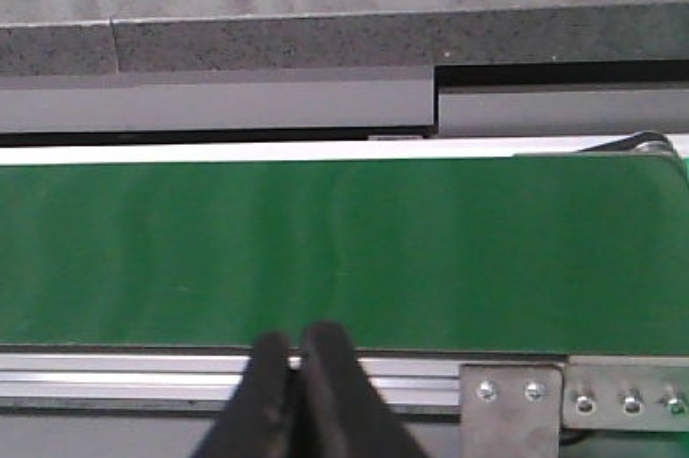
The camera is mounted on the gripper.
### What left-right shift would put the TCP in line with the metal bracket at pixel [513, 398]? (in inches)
Estimate: 2.8 inches right.

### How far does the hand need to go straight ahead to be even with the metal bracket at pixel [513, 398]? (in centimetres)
Still 14.2 centimetres.

